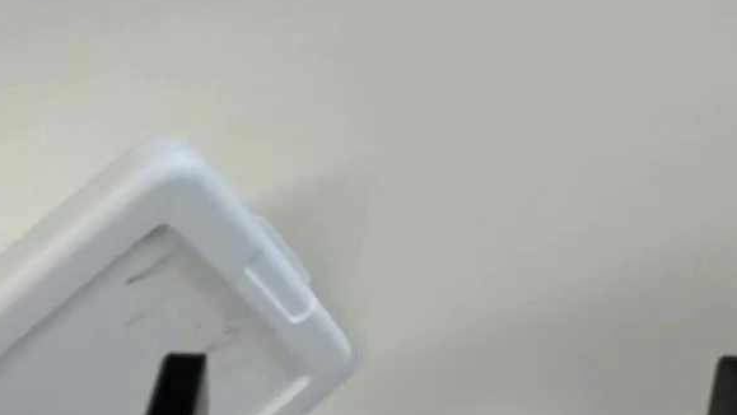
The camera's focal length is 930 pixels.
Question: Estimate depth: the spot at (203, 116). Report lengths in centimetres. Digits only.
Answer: 42.3

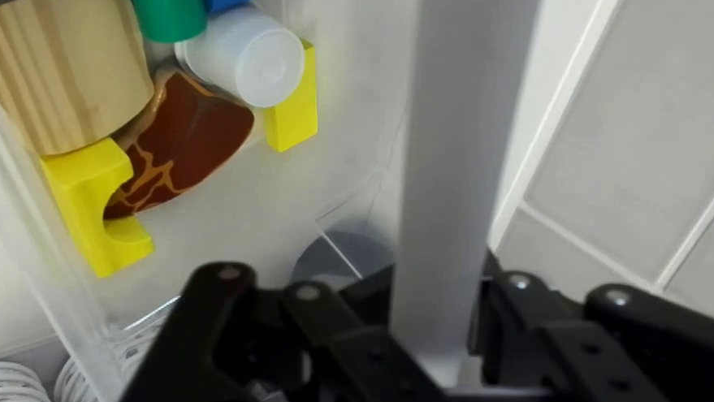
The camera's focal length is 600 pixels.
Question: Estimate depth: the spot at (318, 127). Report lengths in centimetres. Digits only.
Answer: 38.1

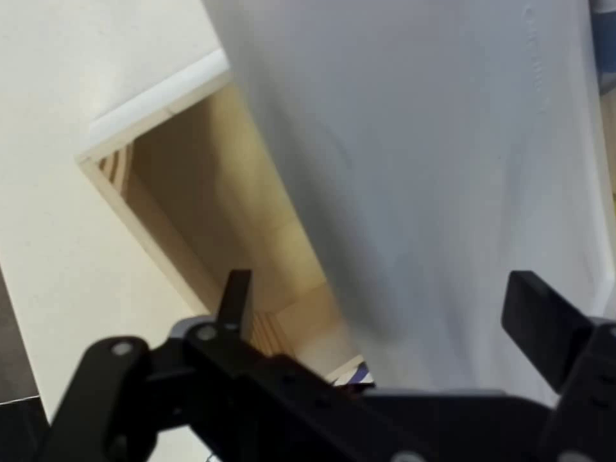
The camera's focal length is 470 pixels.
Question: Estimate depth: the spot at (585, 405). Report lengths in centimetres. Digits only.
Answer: 8.5

